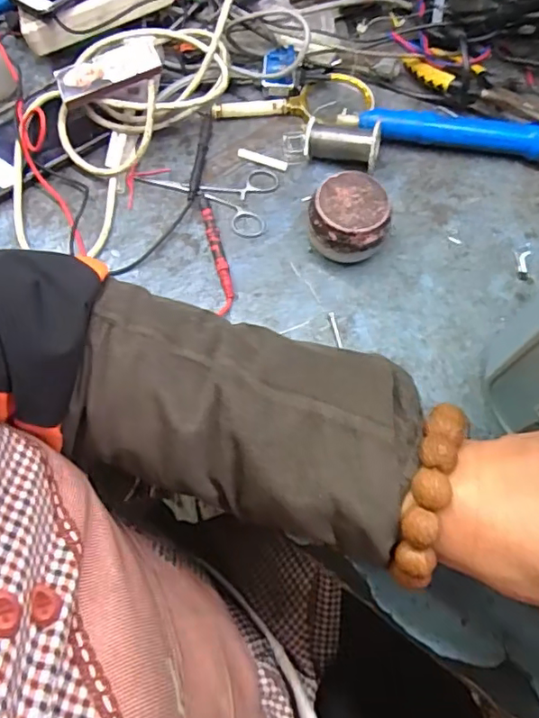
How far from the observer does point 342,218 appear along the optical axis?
0.409 meters

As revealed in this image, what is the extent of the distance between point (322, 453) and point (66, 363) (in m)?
0.143

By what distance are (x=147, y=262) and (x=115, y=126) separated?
0.141m

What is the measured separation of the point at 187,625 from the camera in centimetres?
37.1

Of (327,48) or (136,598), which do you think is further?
(327,48)

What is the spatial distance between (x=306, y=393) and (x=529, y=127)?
1.121ft

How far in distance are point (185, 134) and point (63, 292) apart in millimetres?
264

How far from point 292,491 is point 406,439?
6.4 centimetres

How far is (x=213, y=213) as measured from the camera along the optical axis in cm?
46.7

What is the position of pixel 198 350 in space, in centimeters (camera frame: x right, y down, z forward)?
(-4.1, -0.7, 32.5)

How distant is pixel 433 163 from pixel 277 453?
0.329 meters

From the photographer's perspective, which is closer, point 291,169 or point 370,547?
point 370,547

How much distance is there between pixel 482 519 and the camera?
0.927ft

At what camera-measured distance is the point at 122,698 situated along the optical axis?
0.829ft

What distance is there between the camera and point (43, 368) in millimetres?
301

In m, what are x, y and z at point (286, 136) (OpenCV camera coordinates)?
(0.016, -0.209, 0.498)

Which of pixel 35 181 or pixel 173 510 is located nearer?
pixel 35 181

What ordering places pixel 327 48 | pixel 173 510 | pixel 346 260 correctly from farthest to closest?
pixel 173 510
pixel 327 48
pixel 346 260

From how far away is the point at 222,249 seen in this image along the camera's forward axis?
1.483ft

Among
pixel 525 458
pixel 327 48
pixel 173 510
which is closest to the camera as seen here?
pixel 525 458

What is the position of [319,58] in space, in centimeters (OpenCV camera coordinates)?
(5.1, -30.1, 51.8)

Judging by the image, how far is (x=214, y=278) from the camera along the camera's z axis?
17.69 inches

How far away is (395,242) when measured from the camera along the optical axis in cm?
46.3
